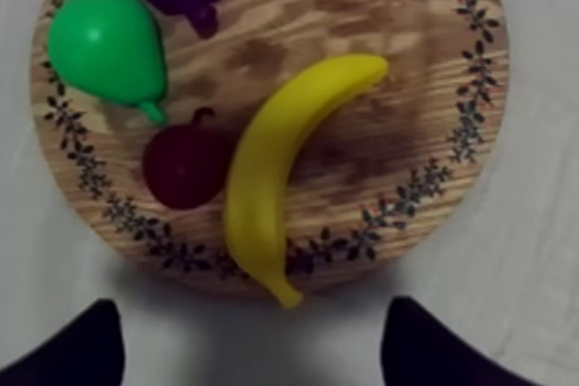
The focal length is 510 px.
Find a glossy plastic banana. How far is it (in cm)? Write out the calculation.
Position in the image: (270, 170)
Endpoints: (250, 275), (330, 58)
Size in the image = √((330 - 250)² + (275 - 58)²) = 231 px
True size ≈ 12.4 cm
Distance from the camera = focal length · true size / size in the image = 510 · 12.4 / 231 = 27.4 cm
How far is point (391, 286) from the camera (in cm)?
29.9
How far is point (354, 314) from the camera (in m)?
0.301
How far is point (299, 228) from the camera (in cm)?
29.3
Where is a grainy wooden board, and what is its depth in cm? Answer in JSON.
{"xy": [411, 117], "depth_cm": 29.0}
